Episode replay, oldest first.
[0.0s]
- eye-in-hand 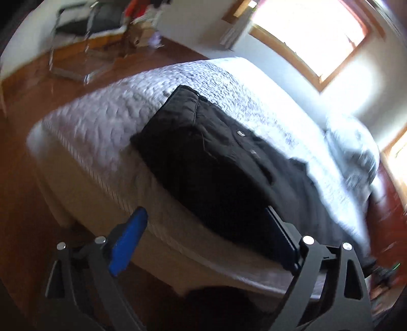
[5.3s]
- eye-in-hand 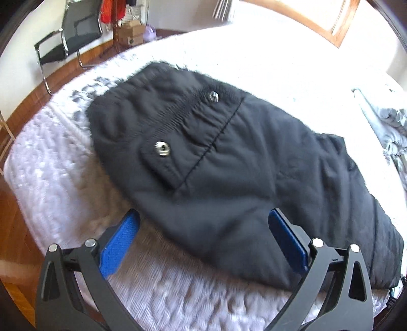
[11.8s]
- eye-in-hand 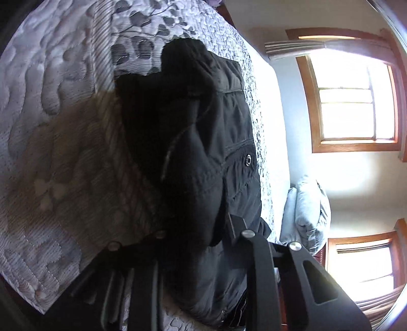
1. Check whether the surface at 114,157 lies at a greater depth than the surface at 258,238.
yes
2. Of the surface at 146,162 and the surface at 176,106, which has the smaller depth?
surface at 176,106
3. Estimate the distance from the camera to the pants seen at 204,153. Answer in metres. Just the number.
0.089
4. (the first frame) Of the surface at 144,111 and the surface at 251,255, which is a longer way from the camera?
surface at 144,111
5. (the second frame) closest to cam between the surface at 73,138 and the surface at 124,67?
surface at 73,138
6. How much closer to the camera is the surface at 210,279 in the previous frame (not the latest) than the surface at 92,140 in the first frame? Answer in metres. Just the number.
0.038
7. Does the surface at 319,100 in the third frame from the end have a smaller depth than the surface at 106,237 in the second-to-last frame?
no
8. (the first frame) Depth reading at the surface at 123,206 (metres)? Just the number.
0.161
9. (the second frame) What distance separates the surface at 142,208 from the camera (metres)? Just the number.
0.114
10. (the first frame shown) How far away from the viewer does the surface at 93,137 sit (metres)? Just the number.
0.175
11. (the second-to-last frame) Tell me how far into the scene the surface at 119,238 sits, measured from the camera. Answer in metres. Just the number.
0.077
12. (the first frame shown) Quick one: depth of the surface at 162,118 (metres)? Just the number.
0.194
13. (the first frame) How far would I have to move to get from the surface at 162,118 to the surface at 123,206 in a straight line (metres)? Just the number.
0.121
